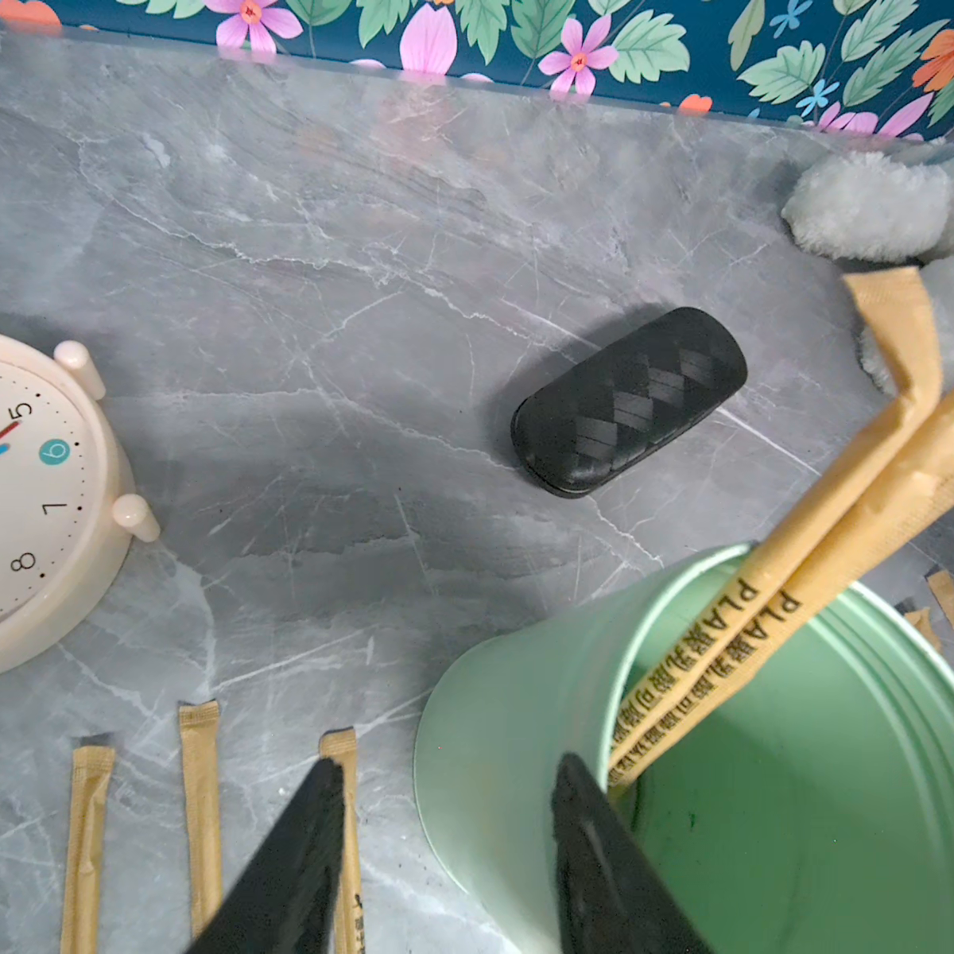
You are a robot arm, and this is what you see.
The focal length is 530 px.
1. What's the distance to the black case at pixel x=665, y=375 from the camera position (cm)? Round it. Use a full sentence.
From the viewpoint of this photo, the black case is 29 cm away.
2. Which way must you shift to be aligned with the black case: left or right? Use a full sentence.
Relative to the gripper, the black case is on the right.
